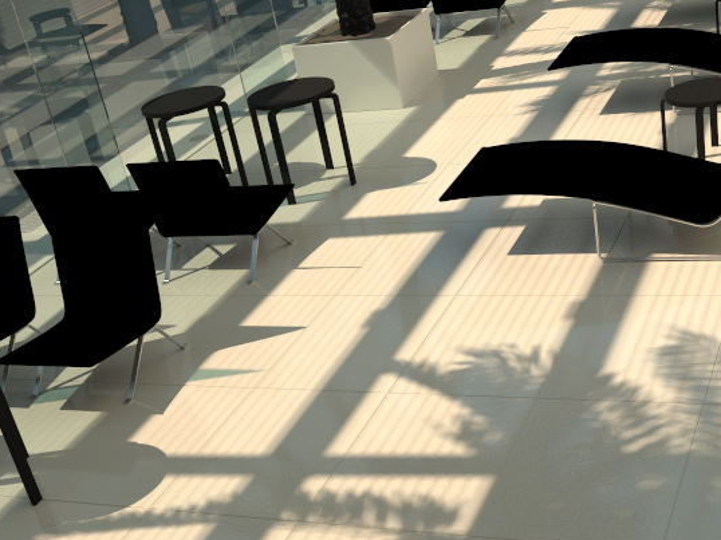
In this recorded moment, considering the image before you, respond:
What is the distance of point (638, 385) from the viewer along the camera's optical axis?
575 cm

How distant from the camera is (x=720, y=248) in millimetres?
6984

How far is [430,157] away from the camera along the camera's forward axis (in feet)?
31.3

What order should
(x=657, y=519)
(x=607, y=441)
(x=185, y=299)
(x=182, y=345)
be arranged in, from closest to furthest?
(x=657, y=519) → (x=607, y=441) → (x=182, y=345) → (x=185, y=299)

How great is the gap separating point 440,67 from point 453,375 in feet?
20.8

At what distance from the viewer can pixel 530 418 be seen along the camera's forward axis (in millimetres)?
5663

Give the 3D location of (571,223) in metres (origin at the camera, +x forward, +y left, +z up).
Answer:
(7.77, -1.40, 0.30)

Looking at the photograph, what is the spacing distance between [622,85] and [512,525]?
20.5 feet

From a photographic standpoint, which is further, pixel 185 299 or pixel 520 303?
pixel 185 299

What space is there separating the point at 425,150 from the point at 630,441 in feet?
15.7

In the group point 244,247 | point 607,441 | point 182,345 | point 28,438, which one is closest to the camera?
point 607,441

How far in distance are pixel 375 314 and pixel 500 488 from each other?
2.11 meters

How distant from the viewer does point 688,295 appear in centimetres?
651

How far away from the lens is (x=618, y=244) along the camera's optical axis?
24.0ft

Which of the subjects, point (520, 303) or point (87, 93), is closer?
point (520, 303)

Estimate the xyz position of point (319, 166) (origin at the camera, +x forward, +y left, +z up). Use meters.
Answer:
(9.86, 0.33, 0.84)

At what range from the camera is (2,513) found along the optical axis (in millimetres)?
5818

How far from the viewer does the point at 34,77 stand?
899cm

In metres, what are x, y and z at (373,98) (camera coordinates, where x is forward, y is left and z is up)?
(11.01, -0.12, 1.55)

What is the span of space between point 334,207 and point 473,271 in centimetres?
186

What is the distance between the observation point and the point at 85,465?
20.0 ft

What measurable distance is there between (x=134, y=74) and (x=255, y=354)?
406 centimetres

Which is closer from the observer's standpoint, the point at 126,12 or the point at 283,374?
the point at 283,374
